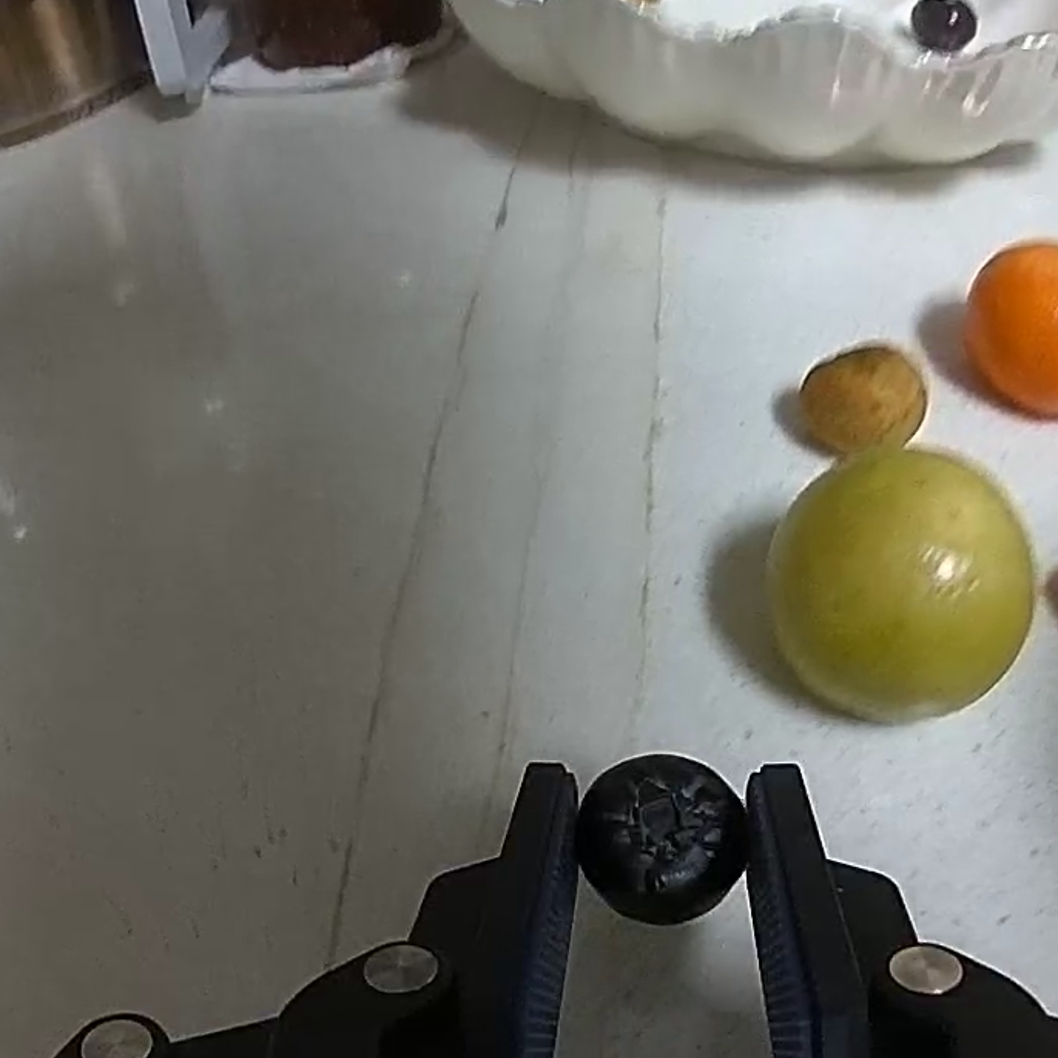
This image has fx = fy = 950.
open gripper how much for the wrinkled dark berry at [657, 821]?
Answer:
21 millimetres
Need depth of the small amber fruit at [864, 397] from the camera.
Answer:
200 millimetres
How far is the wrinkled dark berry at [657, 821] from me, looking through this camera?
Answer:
109 millimetres
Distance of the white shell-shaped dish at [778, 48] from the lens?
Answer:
223 millimetres
